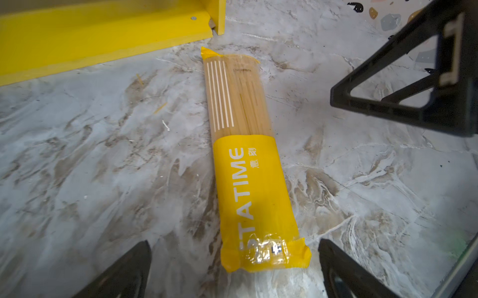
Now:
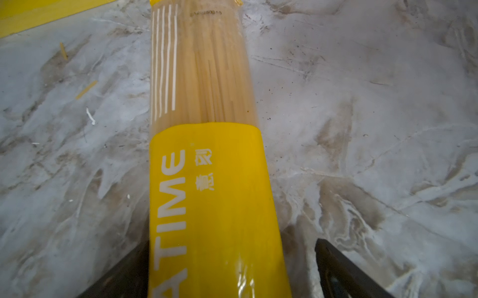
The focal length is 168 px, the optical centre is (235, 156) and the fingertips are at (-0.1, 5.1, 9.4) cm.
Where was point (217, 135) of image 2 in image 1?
[257, 141]
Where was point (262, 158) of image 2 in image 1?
[278, 155]
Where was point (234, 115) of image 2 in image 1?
[263, 131]
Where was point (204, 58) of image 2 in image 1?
[244, 98]
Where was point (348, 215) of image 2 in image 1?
[321, 188]
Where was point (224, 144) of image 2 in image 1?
[261, 146]
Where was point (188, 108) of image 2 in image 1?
[239, 125]
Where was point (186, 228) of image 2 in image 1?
[248, 183]
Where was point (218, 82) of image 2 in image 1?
[253, 112]
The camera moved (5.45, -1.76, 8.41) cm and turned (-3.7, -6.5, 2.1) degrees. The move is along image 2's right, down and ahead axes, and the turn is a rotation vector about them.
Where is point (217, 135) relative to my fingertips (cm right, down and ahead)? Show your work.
Match in image 1: (257, 141)
Lens distortion: small
Without the rotation = (257, 141) rotated by (3.7, 6.5, -2.1) degrees = (276, 128)
Shift in x = 276 - 217 = 59 px
Pixels from centre = 276 - 235 = 41 px
Depth = (focal length · move right - pixels from centre · move ahead) / shift = (168 · 5.45 - 41 · 8.41) / 59 = (915.6 - 344.81) / 59 = 570.79 / 59 = 9.7 cm
Right of the camera = (x - centre x) · depth / focal length = (217 - 235) · 9.7 / 168 = -1.0 cm
Down from the camera = (y - centre y) · depth / focal length = (135 - 156) · 9.7 / 168 = -1.2 cm
Offset = (right, down, depth) - fingertips = (-1.0, -1.2, 9.7) - (-0.1, 5.1, 9.4) = (-0.9, -6.3, 0.3) cm
Would the fingertips close on that exact spot? no
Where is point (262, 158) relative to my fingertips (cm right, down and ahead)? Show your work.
Match in image 1: (278, 155)
Lens distortion: small
Without the rotation = (278, 155) rotated by (3.7, 6.5, -2.1) degrees = (299, 142)
Shift in x = 299 - 262 = 37 px
Pixels from centre = 299 - 235 = 64 px
Depth = (focal length · move right - pixels from centre · move ahead) / shift = (168 · 5.45 - 64 · 8.41) / 37 = (915.6 - 538.24) / 37 = 377.36 / 37 = 10.2 cm
Right of the camera = (x - centre x) · depth / focal length = (262 - 235) · 10.2 / 168 = 1.6 cm
Down from the camera = (y - centre y) · depth / focal length = (158 - 156) · 10.2 / 168 = 0.1 cm
Offset = (right, down, depth) - fingertips = (1.6, 0.1, 10.2) - (-0.1, 5.1, 9.4) = (1.7, -5.0, 0.8) cm
Would the fingertips close on that exact spot? no
